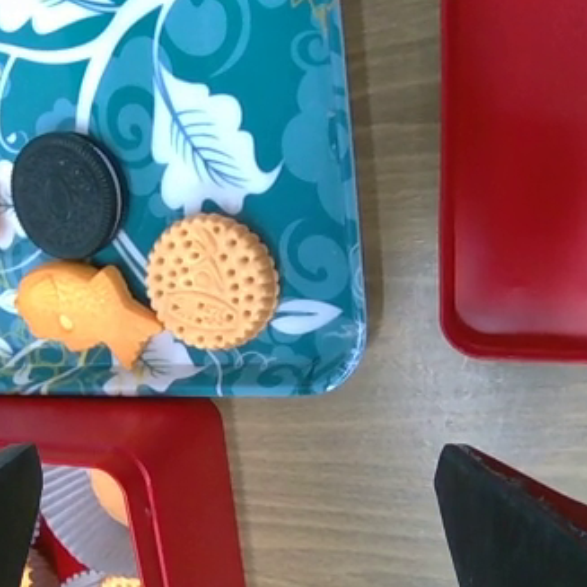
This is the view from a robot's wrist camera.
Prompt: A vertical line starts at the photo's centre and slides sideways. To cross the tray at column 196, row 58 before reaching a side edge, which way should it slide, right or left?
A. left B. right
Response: A

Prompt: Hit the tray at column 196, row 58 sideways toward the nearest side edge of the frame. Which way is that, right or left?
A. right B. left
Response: B

